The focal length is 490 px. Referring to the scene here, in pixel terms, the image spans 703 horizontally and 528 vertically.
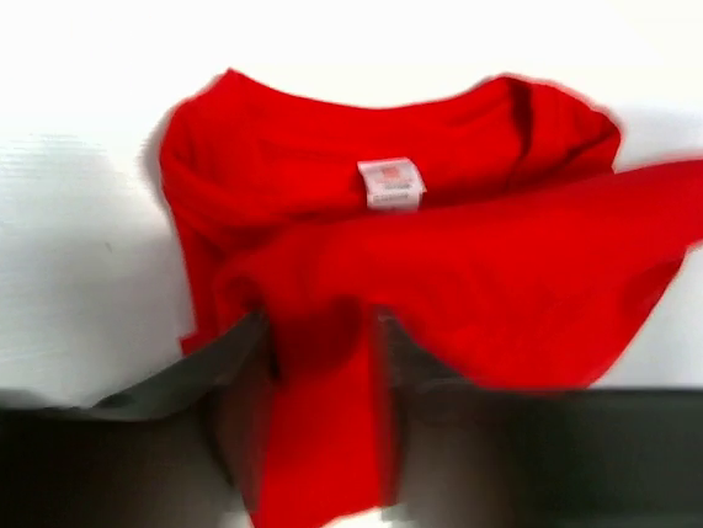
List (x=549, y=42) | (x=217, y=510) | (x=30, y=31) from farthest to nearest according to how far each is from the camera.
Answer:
(x=549, y=42), (x=30, y=31), (x=217, y=510)

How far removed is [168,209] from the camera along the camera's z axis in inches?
7.38

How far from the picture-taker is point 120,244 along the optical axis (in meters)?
0.182

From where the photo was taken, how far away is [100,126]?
0.555 feet

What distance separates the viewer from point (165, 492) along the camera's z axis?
2.50 inches

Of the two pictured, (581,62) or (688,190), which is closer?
(688,190)

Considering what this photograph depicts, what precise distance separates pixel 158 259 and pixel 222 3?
102 mm

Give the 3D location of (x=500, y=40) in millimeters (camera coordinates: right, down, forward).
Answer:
(77, -115, 248)

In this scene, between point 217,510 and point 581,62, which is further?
point 581,62

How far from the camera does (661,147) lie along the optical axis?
34.0 centimetres

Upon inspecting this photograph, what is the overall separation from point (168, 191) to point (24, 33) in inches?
2.63

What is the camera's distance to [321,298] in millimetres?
182

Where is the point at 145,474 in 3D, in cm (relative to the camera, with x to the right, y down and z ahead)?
(-2.5, 2.5, 5.7)

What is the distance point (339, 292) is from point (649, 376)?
0.341 metres

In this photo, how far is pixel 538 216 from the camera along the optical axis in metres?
0.222

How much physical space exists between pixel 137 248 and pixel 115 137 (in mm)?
42

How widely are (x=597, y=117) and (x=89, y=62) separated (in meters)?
0.266

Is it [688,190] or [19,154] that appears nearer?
[19,154]

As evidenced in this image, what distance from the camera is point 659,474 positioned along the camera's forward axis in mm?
32

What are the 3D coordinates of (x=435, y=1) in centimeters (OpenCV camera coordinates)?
(3.9, -12.3, 22.4)

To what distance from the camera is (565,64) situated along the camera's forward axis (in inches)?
10.85

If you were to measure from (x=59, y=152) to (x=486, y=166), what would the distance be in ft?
0.659

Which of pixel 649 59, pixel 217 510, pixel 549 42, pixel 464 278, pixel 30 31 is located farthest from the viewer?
pixel 649 59
